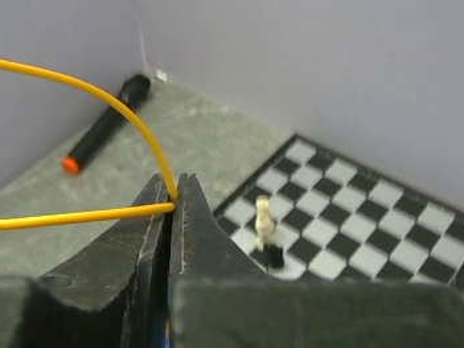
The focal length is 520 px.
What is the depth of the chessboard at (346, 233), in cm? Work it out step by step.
Physical span ≈ 31.3 cm
Edge pixels: (241, 184), (462, 287)
Apparent span = √((462 - 241)² + (287 - 184)²) = 244 px
Distance = focal length × physical span / apparent span = 520 × 31.3 / 244 = 66.7 cm
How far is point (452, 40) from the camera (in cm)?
57.5
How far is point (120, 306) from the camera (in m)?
0.061
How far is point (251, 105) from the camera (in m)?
0.907
